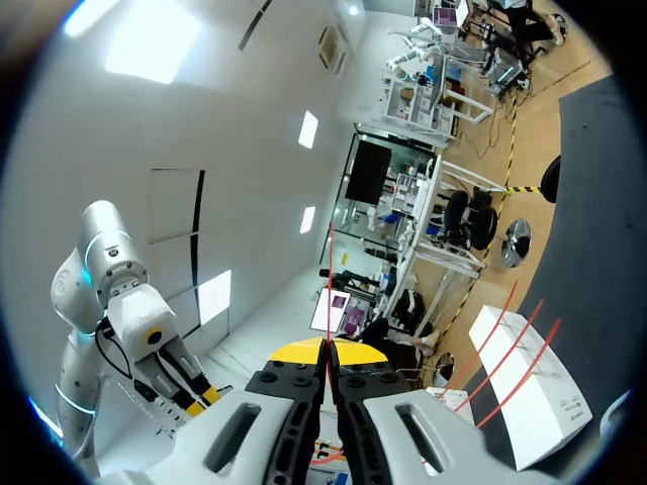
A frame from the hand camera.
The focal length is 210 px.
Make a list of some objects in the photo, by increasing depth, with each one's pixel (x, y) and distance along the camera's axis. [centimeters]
1. white table: [455, 259]; 171.7 cm
2. black monitor: [371, 161]; 197.1 cm

